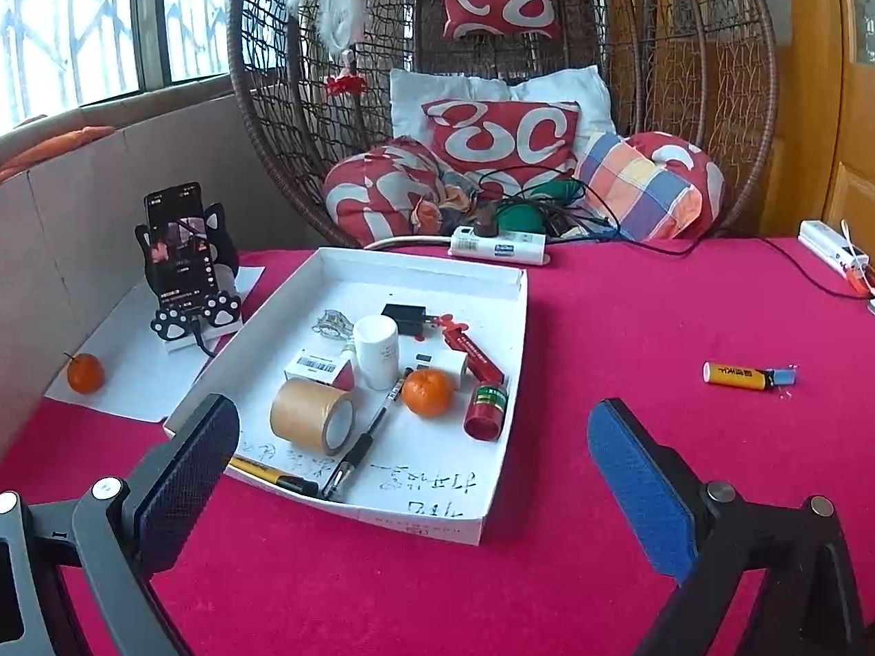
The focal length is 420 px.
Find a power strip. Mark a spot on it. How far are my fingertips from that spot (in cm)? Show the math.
Where the fingertips would meet: at (411, 396), depth ≈ 13.1 cm
Power strip: at (497, 243), depth ≈ 53.2 cm
Forward = object depth - fingertip depth = 53.2 - 13.1 = 40.1 cm
Right of the fingertips ≈ 10.9 cm
Down from the fingertips ≈ -8.9 cm
Straight-line distance = sqrt(forward^2 + right^2 + down^2) = sqrt(40.1^2 + 10.9^2 + (-8.9)^2) = 42.5 cm
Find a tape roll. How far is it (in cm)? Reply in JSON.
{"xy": [311, 416], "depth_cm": 28.0}
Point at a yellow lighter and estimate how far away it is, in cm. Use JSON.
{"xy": [737, 374], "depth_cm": 30.5}
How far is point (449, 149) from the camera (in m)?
0.900
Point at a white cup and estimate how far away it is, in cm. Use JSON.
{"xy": [375, 342], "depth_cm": 32.9}
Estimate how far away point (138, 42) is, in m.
0.612
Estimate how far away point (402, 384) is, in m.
0.354
